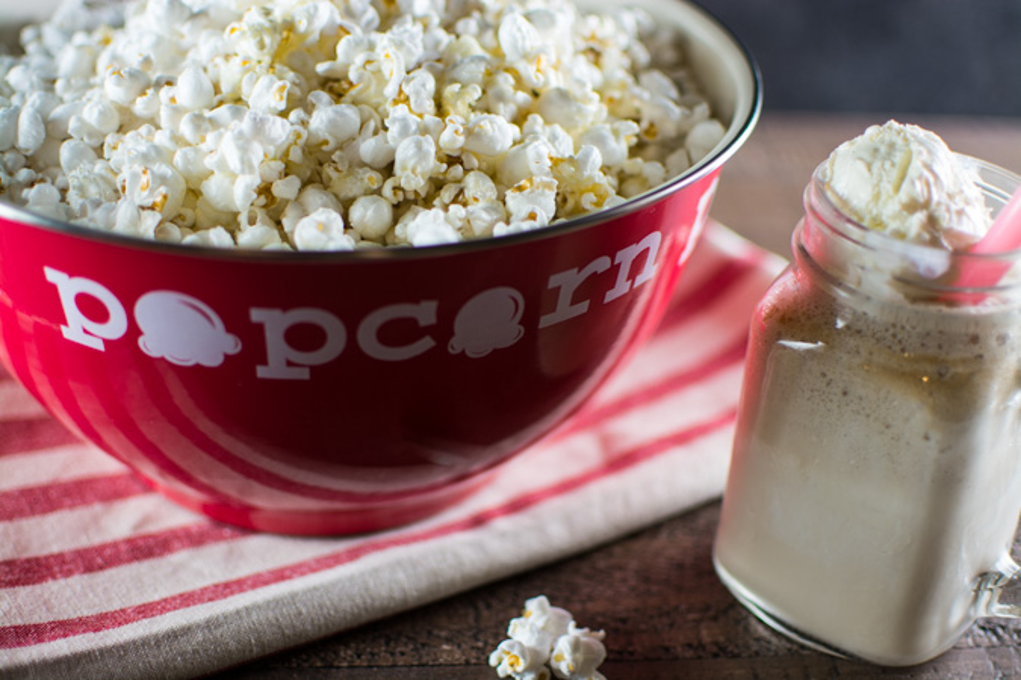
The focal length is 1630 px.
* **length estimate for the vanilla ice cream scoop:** 5.0 cm.
